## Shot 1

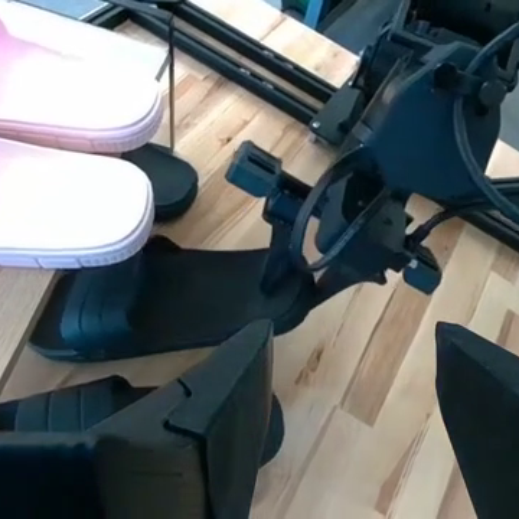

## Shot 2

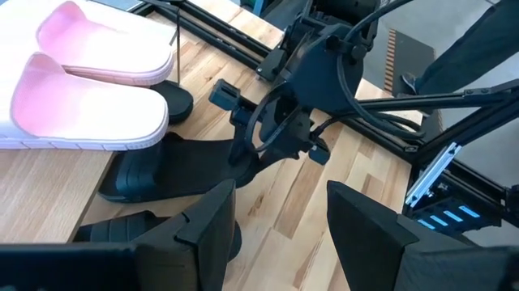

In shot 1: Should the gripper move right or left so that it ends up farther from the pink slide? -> right
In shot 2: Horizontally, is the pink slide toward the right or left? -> left
